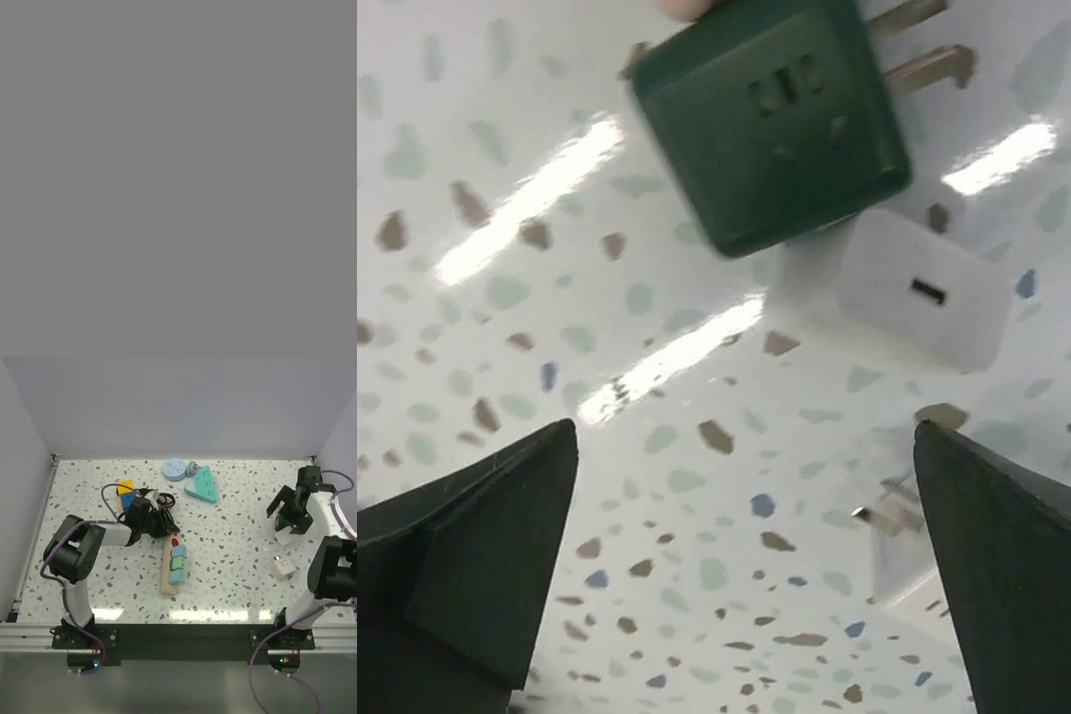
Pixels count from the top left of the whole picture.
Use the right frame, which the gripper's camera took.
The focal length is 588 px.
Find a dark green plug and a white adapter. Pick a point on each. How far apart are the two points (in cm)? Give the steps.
Dark green plug: pixel (768, 121), depth: about 13.8 cm
White adapter: pixel (917, 290), depth: about 16.3 cm
Gap across the image: about 5.6 cm
Depth gap = 16.3 - 13.8 = 2.5 cm
Straight-line distance = sqrt(gap across the image^2 + depth gap^2) = sqrt(5.6^2 + 2.5^2) = 6.1 cm
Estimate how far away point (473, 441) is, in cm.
29.3
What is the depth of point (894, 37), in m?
0.176
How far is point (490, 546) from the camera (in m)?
0.100
